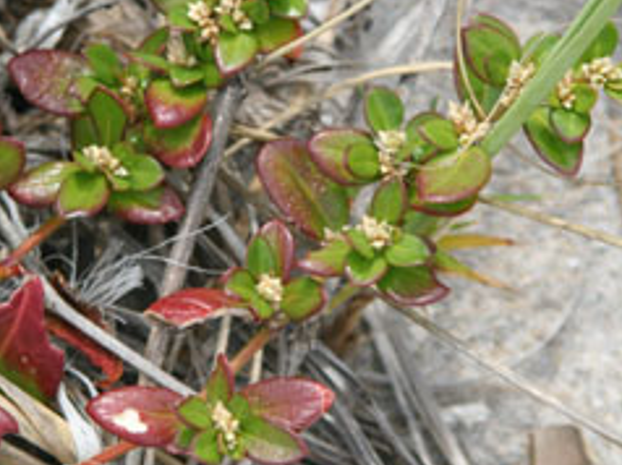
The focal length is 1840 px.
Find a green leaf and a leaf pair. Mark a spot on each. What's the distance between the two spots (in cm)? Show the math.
Green leaf: pixel (301, 189), depth: about 38.0 cm
Leaf pair: pixel (218, 416), depth: about 35.4 cm
Difference across the image: about 4.8 cm
Depth difference = 38.0 - 35.4 = 2.6 cm
Total distance = sqrt(difference across the image^2 + depth difference^2) = sqrt(4.8^2 + 2.6^2) = 5.5 cm
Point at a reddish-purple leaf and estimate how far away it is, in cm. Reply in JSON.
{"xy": [16, 340], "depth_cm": 36.3}
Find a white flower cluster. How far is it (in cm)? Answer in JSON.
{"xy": [233, 1], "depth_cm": 37.4}
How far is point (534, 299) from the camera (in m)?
0.451
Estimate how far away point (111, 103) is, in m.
0.376
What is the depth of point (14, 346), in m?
0.364
